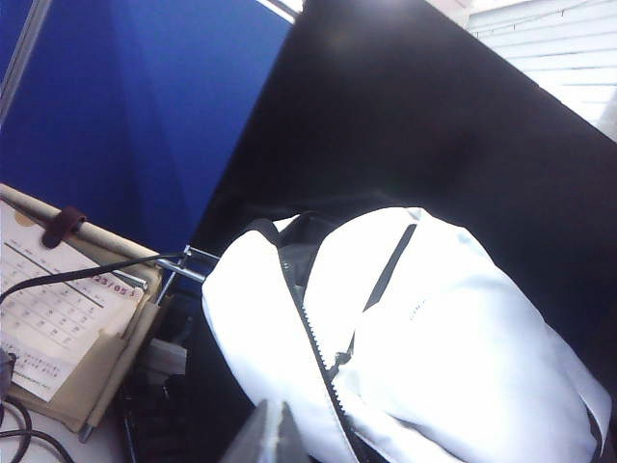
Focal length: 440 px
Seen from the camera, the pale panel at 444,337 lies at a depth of 14.4 in.
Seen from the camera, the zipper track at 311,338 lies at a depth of 12.3 in.
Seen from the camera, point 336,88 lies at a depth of 18.6 in.
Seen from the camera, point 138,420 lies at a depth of 15.2 in.
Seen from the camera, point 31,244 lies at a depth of 15.0 in.
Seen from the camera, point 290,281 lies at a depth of 13.4 in.
